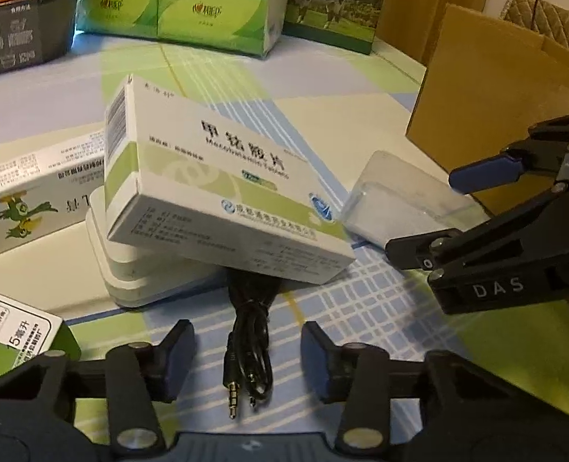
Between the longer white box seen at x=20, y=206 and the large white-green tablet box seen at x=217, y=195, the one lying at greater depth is the longer white box.
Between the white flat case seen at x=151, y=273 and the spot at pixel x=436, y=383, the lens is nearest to the spot at pixel x=436, y=383.
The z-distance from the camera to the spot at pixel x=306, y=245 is 6.5 inches.
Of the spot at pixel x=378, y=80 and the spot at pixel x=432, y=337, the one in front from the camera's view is the spot at pixel x=432, y=337.
